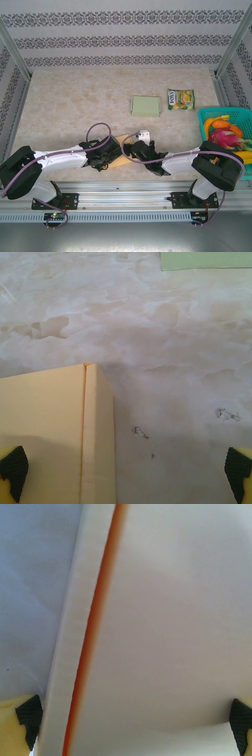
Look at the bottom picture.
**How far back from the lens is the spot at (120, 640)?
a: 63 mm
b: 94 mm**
b

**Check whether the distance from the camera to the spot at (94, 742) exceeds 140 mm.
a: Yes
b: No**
b

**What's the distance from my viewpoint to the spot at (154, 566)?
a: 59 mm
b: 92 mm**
b

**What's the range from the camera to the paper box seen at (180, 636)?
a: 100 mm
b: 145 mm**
a

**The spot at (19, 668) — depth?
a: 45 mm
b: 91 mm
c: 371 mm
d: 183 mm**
b

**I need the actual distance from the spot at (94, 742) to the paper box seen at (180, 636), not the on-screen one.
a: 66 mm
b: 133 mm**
a

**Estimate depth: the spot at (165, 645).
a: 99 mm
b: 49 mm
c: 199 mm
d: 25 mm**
a

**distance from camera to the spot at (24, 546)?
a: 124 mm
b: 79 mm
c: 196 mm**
b

